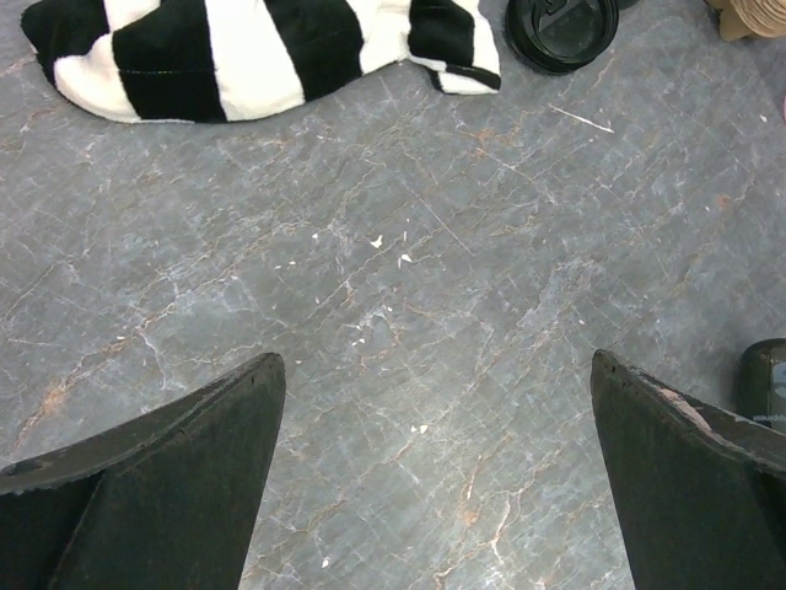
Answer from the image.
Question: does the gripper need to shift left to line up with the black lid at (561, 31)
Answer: no

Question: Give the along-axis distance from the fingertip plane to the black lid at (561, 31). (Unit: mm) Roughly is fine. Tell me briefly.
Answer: 399 millimetres or so.

